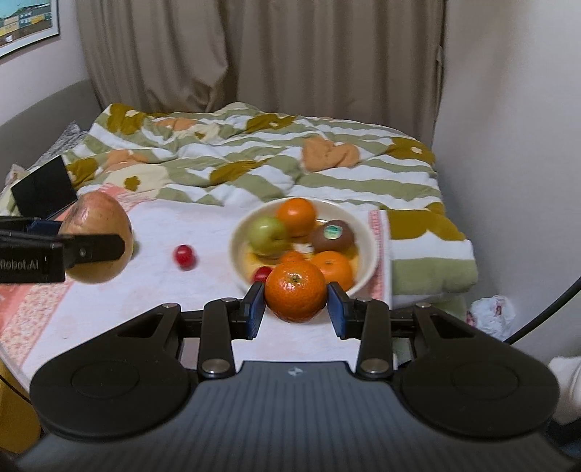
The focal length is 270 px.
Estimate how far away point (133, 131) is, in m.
1.045
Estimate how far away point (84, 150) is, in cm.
99.4
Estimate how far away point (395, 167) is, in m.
0.911
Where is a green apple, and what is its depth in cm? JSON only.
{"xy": [267, 231], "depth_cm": 35.0}
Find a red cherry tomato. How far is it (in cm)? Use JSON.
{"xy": [184, 256], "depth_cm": 35.8}
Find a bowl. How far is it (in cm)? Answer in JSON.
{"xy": [327, 210], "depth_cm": 42.3}
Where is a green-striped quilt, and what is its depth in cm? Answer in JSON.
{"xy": [239, 154], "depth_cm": 99.9}
